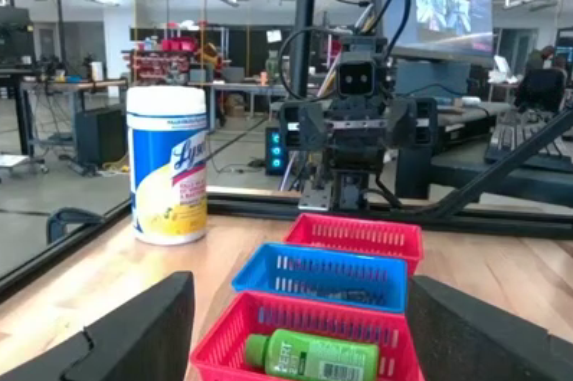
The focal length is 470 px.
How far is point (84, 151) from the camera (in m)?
3.578
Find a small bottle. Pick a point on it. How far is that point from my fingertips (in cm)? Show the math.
Where the fingertips would meet: pixel (301, 292), depth ≈ 11.0 cm
Small bottle: pixel (327, 363), depth ≈ 33.6 cm
Ahead = object depth - fingertip depth = 33.6 - 11.0 = 22.6 cm
Right of the fingertips ≈ 4.0 cm
Down from the fingertips ≈ 9.1 cm
Straight-line distance = √(ahead² + right² + down²) = √(22.6² + 4.0² + 9.1²) = 24.7 cm
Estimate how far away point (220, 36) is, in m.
4.216
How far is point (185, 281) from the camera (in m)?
0.100
